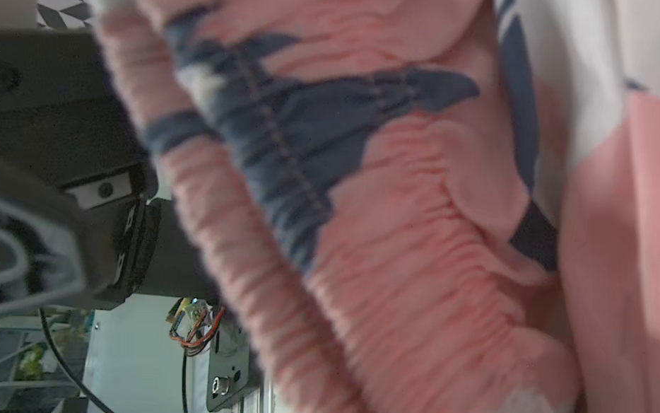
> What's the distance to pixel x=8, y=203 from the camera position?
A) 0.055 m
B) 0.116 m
B)
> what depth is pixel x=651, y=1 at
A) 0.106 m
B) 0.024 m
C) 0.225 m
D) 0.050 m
D)
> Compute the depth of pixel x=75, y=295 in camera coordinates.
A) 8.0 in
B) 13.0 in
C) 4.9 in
C)
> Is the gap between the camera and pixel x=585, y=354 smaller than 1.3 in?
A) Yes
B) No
B)
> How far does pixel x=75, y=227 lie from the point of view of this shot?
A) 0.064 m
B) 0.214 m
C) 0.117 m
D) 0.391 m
C)
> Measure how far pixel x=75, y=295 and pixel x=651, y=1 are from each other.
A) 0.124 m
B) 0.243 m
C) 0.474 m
A)
